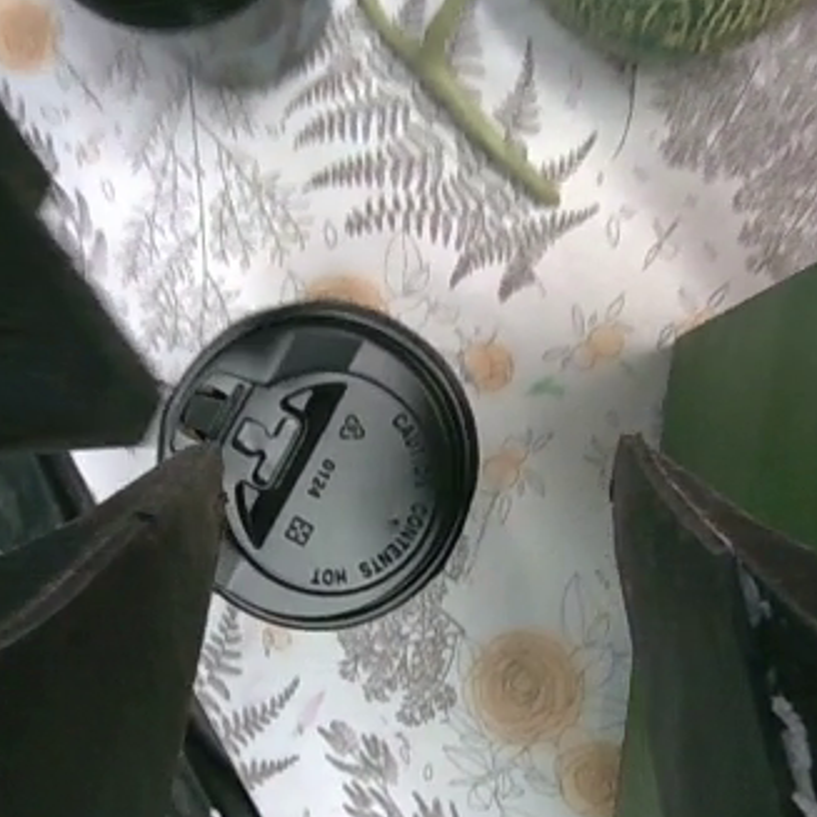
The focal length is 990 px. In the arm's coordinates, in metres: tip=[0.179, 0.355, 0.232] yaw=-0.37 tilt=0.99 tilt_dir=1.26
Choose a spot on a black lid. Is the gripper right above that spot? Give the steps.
Black lid: at (338, 418)
Where the gripper would land: (461, 464)
Error right in the image ≈ -0.033 m
Error up in the image ≈ 0.012 m
Image right, in the arm's axes = (cos(yaw), sin(yaw)) = (cos(-0.37), sin(-0.37)) = (0.932, -0.362)
Image up, in the arm's axes = (-sin(yaw), cos(yaw)) = (0.362, 0.932)
Move = error right × image right + error up × image up = -0.033 × (0.932, -0.362) + 0.012 × (0.362, 0.932) = (-0.026, 0.023) m
Goal = tip + move = (0.179, 0.355) + (-0.026, 0.023) = (0.153, 0.378) m
Length of the move = √((-0.026)² + 0.023²) = 0.035 m
Lined up (within 0.02 m)? 0.035 ≥ 0.02, so no
